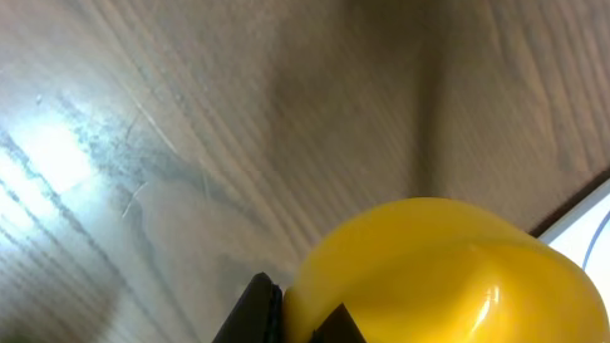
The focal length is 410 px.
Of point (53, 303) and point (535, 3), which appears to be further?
point (535, 3)

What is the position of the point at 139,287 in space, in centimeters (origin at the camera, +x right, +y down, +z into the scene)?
(-9.4, 6.5, 23.1)

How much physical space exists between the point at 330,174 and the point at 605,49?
208mm

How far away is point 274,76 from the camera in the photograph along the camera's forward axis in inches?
8.79

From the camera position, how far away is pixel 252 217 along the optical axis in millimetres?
239

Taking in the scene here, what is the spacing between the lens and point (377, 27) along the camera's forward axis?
23.2 centimetres

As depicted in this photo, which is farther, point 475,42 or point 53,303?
point 475,42

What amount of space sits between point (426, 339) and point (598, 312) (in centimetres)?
5.3

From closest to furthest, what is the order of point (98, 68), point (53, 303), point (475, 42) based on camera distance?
point (98, 68), point (53, 303), point (475, 42)

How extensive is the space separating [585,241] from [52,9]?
345mm

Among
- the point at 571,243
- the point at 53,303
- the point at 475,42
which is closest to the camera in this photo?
the point at 53,303

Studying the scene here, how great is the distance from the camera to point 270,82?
0.733 ft

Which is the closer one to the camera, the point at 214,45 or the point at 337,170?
the point at 214,45

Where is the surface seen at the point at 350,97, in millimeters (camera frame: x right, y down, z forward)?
(26, -43, 237)

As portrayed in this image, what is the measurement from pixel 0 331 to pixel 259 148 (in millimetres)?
170

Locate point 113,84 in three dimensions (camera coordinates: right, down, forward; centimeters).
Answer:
(-9.8, -4.4, 20.3)

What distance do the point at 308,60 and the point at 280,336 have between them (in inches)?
6.82

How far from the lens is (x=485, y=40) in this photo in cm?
25.1

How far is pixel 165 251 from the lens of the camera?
0.754ft

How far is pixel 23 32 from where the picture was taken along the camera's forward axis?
188mm

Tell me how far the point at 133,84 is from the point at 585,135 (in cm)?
29.7

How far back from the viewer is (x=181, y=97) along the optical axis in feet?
0.699

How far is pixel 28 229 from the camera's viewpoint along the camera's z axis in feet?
0.684
